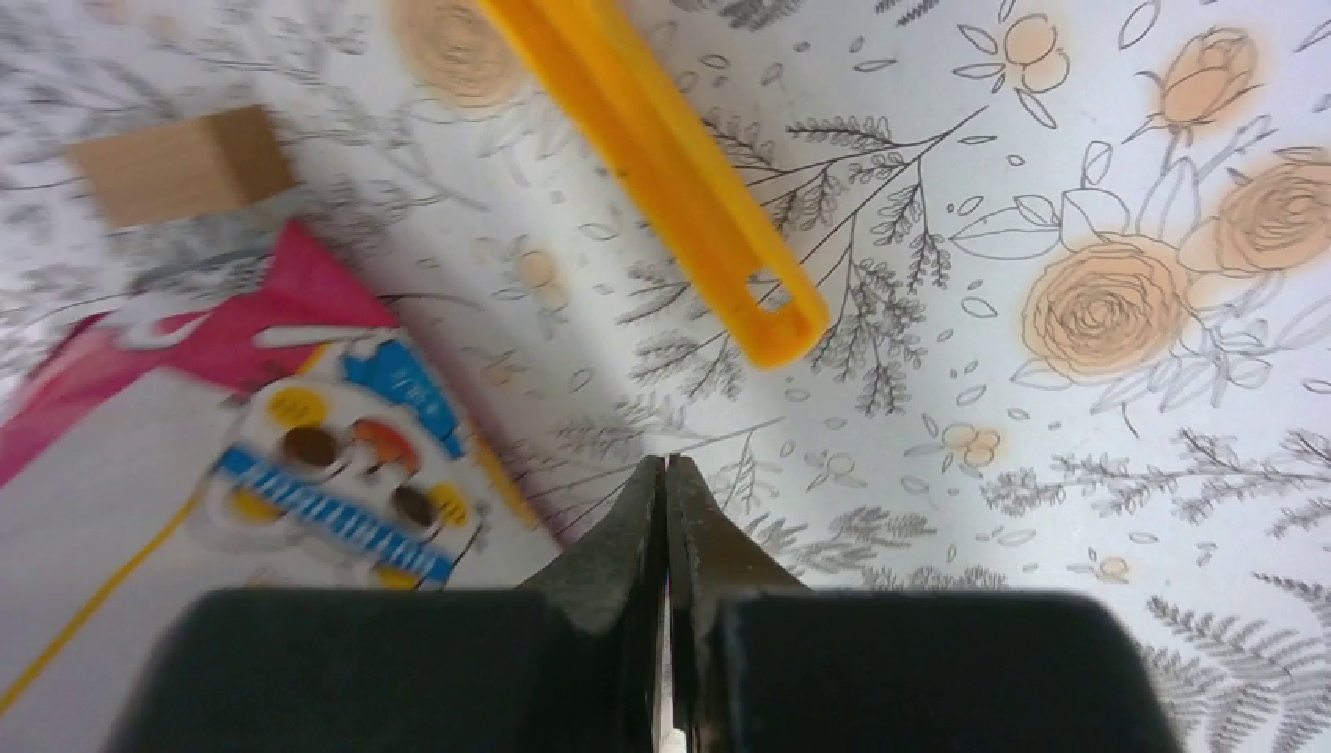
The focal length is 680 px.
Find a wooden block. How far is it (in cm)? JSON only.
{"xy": [201, 165], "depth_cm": 18.1}
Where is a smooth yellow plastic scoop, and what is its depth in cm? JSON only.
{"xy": [579, 46], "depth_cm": 16.2}
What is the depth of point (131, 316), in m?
0.182
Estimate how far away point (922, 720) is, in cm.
3.0
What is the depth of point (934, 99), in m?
0.160
